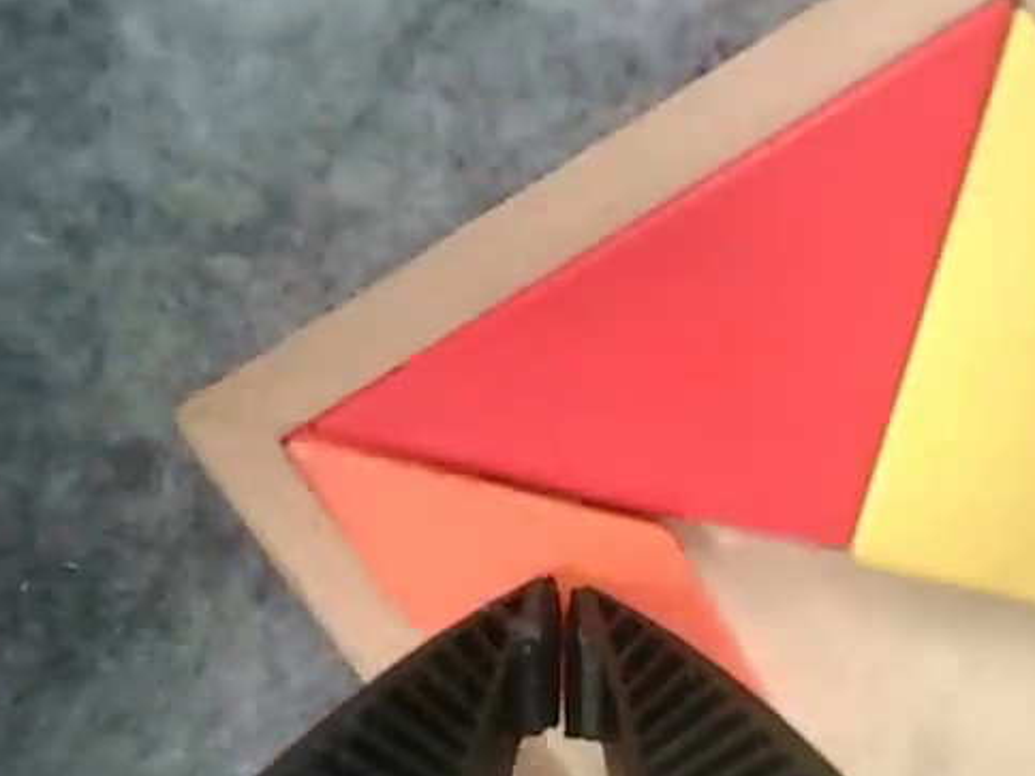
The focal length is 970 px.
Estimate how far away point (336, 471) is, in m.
0.117
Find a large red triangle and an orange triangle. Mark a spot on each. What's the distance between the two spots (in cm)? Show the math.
Large red triangle: at (704, 370), depth ≈ 11.8 cm
Orange triangle: at (448, 541), depth ≈ 12.1 cm
Difference across the image ≈ 3.8 cm
Depth difference = 12.1 − 11.8 = 0.3 cm
Straight-line distance = √(difference across the image² + depth difference²) = √(3.8² + 0.3²) = 3.8 cm
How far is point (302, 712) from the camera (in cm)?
13.4
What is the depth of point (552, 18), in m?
0.116
